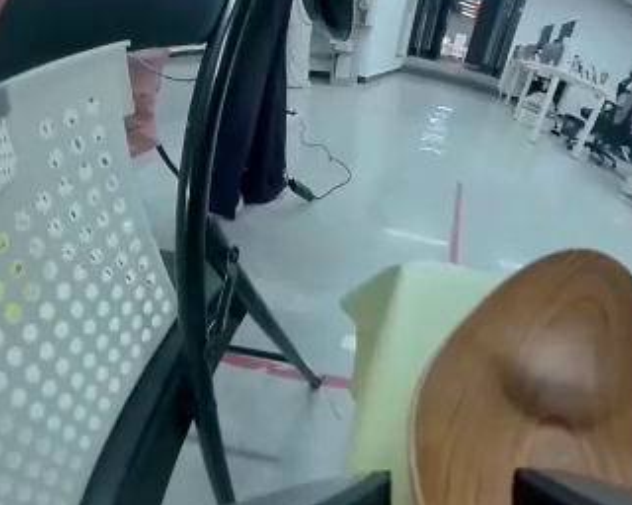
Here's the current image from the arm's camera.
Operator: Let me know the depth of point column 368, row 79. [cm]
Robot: 368.1 centimeters
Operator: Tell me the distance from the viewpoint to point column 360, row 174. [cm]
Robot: 148.1 centimeters
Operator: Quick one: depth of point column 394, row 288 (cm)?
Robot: 26.5 centimeters
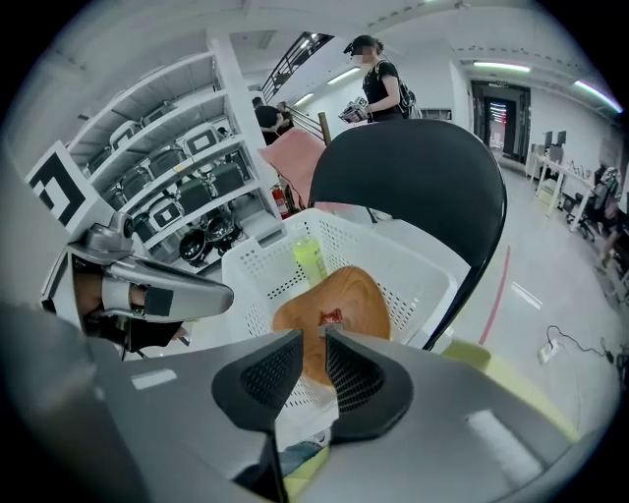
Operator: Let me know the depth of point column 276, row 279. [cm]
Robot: 40.8 centimeters
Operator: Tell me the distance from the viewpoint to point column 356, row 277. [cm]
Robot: 32.6 centimeters
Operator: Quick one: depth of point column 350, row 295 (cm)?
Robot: 34.1 centimeters
